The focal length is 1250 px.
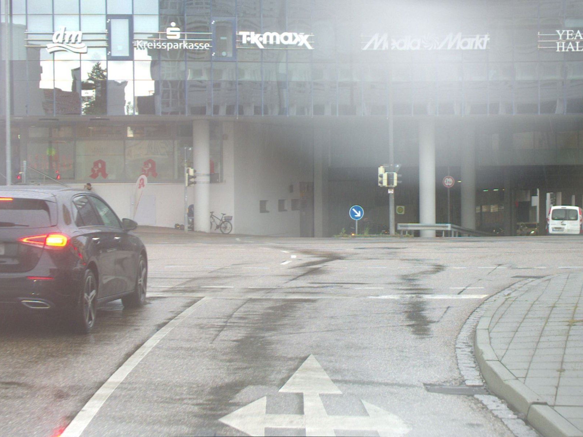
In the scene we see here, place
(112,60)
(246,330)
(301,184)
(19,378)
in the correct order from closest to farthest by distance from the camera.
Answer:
(19,378), (246,330), (112,60), (301,184)

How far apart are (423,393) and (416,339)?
295 centimetres

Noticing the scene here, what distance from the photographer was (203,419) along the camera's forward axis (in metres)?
8.14

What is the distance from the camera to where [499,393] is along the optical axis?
9.71m

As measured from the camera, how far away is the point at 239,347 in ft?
38.2

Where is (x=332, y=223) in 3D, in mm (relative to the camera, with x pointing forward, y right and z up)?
(73133, 2402, -266)

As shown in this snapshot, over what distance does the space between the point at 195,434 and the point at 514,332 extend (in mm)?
5299

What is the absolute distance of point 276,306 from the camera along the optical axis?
15.4 meters

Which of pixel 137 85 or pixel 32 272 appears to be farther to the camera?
pixel 137 85

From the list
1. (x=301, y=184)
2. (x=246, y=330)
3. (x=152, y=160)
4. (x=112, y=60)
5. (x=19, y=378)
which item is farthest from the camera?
(x=301, y=184)

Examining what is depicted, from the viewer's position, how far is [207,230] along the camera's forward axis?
58.9 metres

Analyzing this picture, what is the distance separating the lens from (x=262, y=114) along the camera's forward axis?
58.6 m

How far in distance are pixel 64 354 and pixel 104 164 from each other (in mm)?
51992

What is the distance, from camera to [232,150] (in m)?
63.2

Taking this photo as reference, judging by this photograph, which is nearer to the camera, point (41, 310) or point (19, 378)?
point (19, 378)

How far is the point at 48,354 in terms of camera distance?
11268mm

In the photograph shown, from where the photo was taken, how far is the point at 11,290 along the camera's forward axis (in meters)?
11.6

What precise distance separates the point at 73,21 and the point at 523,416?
50.3 meters

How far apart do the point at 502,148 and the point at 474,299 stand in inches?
2165

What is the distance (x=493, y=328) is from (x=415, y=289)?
4.74 meters

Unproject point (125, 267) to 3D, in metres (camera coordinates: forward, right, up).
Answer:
(12.00, -1.60, -0.47)

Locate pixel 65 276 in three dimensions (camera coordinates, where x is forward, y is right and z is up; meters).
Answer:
(11.73, -2.13, -0.55)

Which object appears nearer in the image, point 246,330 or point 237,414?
point 237,414
